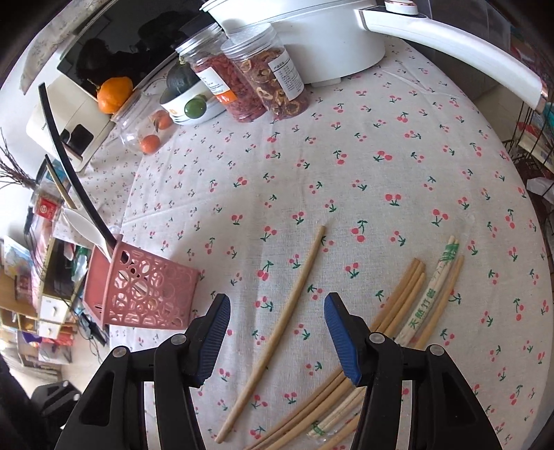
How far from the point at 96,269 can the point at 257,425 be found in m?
0.215

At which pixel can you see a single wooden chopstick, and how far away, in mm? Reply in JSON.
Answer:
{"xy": [284, 318], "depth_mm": 159}

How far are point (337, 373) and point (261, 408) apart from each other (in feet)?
0.246

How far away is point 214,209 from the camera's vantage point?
23.1 centimetres

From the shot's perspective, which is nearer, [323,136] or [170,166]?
[323,136]

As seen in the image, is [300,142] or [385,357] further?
[300,142]

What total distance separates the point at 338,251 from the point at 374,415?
131 mm

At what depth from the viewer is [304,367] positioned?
14.4 cm

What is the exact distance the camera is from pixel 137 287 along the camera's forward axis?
5.80 inches

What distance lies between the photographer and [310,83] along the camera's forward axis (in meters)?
0.237

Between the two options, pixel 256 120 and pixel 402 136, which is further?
pixel 256 120

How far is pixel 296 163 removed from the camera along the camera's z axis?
0.204 metres

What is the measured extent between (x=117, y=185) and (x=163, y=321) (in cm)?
55.9

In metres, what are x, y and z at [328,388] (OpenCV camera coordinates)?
(0.036, 0.107, 0.129)

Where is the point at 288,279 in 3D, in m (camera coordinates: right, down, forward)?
(0.008, 0.029, 0.173)

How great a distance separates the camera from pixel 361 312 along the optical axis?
5.57 inches

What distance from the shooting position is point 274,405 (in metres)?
0.140

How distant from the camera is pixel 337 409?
120 millimetres
